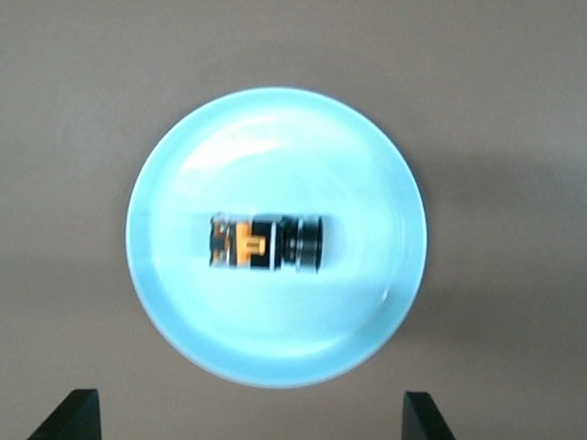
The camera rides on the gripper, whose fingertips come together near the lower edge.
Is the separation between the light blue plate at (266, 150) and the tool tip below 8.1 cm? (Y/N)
N

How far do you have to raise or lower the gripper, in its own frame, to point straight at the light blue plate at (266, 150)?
up by 9.5 cm

